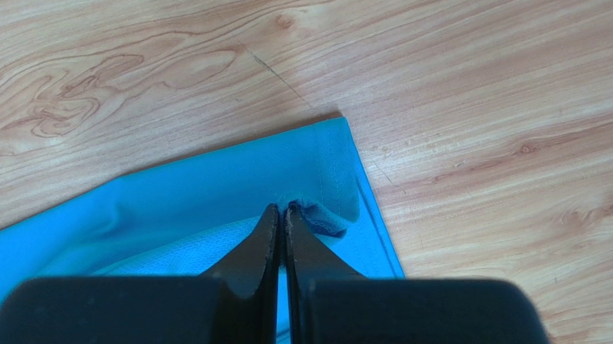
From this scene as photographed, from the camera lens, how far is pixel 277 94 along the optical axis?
0.675 feet

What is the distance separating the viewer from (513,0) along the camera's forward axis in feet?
0.646

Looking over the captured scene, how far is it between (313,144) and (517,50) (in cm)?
12.3

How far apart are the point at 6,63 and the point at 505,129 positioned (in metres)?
0.288

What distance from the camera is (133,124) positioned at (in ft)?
0.678

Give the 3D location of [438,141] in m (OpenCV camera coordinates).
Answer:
(0.077, -0.018, 0.218)

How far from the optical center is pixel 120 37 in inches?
7.58

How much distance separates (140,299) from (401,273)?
230mm

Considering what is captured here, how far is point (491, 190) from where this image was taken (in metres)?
0.229

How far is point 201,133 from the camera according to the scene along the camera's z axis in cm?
21.0

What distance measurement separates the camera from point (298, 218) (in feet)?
0.407

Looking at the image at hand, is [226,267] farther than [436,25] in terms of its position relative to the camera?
No

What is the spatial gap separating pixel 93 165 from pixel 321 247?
17.8 cm

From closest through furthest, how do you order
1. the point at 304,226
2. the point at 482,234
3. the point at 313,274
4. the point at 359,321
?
the point at 359,321, the point at 313,274, the point at 304,226, the point at 482,234

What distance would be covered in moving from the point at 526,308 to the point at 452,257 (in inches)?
8.86

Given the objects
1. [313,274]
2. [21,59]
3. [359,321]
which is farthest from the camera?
[21,59]

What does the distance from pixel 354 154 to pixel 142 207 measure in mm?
132

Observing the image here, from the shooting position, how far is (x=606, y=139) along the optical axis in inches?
8.73

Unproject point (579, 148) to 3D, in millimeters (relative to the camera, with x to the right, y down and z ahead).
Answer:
(161, -14, 223)

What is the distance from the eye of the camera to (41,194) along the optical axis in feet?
0.711

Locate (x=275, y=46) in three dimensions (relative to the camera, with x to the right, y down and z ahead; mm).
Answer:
(-17, -69, 198)

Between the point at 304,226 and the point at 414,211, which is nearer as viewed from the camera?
the point at 304,226
